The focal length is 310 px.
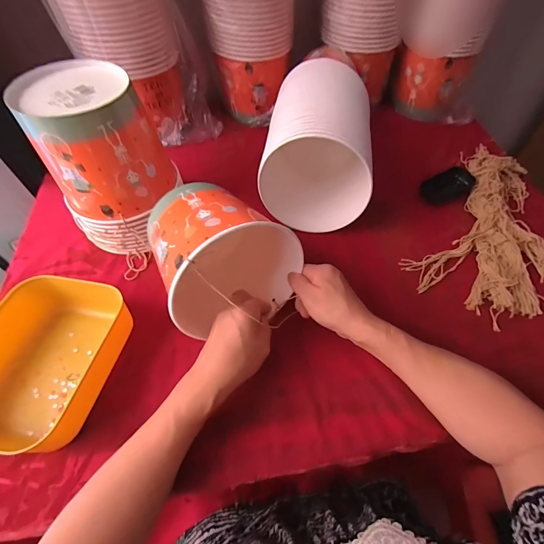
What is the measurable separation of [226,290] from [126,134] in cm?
21.9

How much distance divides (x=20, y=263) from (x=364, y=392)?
0.54 metres

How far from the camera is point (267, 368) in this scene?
364 mm

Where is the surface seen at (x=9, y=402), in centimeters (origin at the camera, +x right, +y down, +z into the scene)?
(-29.1, 15.0, 36.8)

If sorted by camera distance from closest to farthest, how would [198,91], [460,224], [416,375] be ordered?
[416,375], [460,224], [198,91]

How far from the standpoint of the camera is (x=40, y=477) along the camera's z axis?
333 millimetres

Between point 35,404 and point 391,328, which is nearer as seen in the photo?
point 391,328

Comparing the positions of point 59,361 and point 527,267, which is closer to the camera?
point 59,361

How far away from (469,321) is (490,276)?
84 mm

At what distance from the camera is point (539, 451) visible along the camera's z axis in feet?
0.81

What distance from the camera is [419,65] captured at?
0.64m

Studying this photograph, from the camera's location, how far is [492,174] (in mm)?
531

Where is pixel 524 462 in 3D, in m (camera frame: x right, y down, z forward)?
(0.236, 0.179, 0.251)

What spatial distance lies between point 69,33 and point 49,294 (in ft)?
1.35

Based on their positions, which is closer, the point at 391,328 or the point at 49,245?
the point at 391,328

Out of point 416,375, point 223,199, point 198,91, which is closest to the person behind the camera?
point 416,375

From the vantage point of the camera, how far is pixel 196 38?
0.65 metres

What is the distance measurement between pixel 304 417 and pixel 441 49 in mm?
727

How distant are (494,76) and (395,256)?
1.12 m

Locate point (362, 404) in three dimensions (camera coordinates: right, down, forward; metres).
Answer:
(0.107, 0.156, 0.339)

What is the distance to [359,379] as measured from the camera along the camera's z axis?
1.148 feet

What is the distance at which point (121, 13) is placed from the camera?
0.52 metres

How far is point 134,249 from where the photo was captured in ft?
1.65
